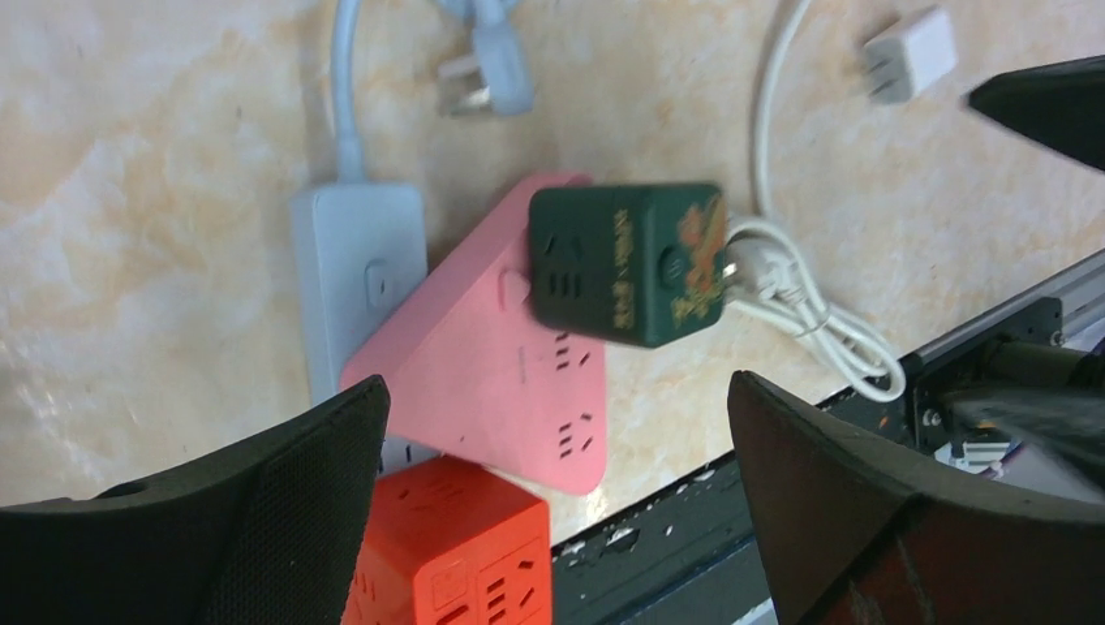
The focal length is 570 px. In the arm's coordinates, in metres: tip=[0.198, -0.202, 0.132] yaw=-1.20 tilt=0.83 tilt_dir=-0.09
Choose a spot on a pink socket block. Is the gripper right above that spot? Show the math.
Pink socket block: at (497, 380)
Going straight down, the gripper lands at: (480, 338)
Offset right in the picture ≈ 0.008 m
Offset up in the picture ≈ -0.018 m
Picture right, in the arm's axes = (cos(yaw), sin(yaw)) = (cos(-1.20), sin(-1.20)) = (0.362, -0.932)
Picture up, in the arm's axes = (-sin(yaw), cos(yaw)) = (0.932, 0.362)
Move = offset right × picture right + offset up × picture up = 0.008 × (0.362, -0.932) + (-0.018) × (0.932, 0.362) = (-0.014, -0.014) m
Target = tip + move = (0.198, -0.202) + (-0.014, -0.014) = (0.184, -0.216) m
Length of the move = √((-0.014)² + (-0.014)²) = 0.01980 m
Lined up (within 0.02 m)? 0.01980 < 0.02, so yes
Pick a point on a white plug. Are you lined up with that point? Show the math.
White plug: at (911, 57)
Going straight down, the gripper lands at: (480, 338)
Offset right in the picture ≈ 0.268 m
Offset up in the picture ≈ 0.139 m
Picture right, in the arm's axes = (cos(yaw), sin(yaw)) = (cos(-1.20), sin(-1.20)) = (0.362, -0.932)
Picture up, in the arm's axes = (-sin(yaw), cos(yaw)) = (0.932, 0.362)
Move = offset right × picture right + offset up × picture up = 0.268 × (0.362, -0.932) + 0.139 × (0.932, 0.362) = (0.227, -0.199) m
Target = tip + move = (0.198, -0.202) + (0.227, -0.199) = (0.425, -0.401) m
Length of the move = √(0.227² + (-0.199)²) = 0.302 m
Lined up (within 0.02 m)? 0.302 ≥ 0.02, so no
